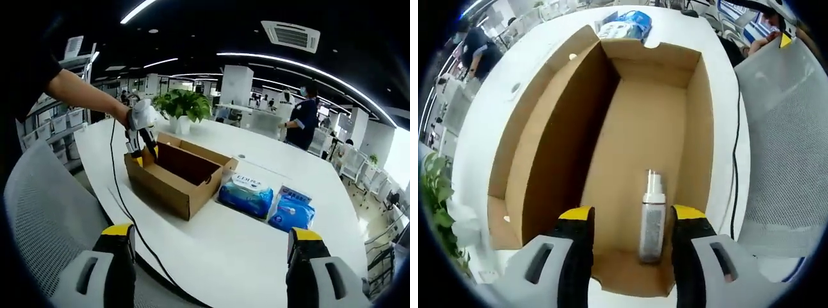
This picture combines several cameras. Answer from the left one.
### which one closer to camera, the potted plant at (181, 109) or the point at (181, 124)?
The potted plant at (181, 109) is nearer the lens.

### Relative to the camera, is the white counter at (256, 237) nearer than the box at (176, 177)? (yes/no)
yes

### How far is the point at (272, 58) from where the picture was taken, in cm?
Approximately 276.6 cm.

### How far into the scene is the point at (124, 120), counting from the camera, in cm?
Looks like 29.2 cm.

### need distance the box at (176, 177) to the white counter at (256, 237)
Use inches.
Around 12.6 in.

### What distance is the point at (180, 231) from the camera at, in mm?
Around 281 mm.

